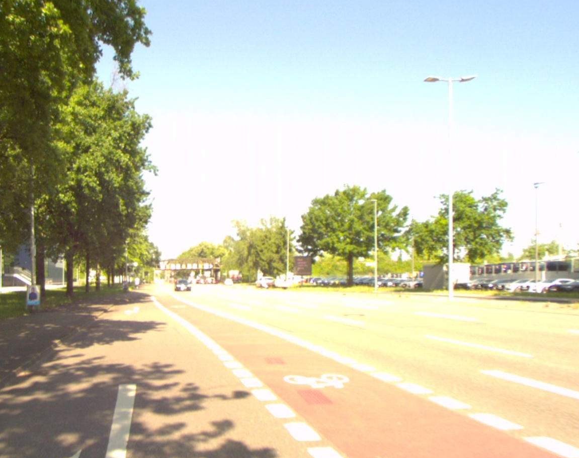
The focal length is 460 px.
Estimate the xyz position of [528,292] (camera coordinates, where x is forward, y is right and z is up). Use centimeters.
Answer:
(3871, 1626, -489)

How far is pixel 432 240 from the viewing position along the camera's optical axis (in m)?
43.9

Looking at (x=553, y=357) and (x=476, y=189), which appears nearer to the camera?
(x=553, y=357)

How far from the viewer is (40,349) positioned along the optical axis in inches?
358

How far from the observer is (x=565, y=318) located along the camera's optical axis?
671 inches

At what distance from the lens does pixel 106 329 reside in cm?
1415

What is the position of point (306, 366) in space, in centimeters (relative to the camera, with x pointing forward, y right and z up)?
(854, 22, -250)

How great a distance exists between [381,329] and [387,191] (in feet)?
169

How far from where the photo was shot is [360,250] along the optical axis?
60.7 meters

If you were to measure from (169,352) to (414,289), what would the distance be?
4253 centimetres

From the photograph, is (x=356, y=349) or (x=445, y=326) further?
(x=445, y=326)

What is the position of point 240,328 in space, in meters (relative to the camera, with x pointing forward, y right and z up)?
(14.46, -1.64, -3.14)

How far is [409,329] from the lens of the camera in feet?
46.8

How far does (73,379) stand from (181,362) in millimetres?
2306

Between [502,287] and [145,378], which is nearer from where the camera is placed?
[145,378]

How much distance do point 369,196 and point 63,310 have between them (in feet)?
162

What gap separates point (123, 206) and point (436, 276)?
36.7 meters

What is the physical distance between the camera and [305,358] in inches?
364

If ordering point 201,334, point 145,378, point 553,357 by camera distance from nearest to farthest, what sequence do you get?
1. point 145,378
2. point 553,357
3. point 201,334

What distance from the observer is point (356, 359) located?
935cm

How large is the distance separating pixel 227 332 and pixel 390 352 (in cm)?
498

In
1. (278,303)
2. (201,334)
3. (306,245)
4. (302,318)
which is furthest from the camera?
(306,245)

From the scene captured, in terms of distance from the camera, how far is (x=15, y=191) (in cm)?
1529
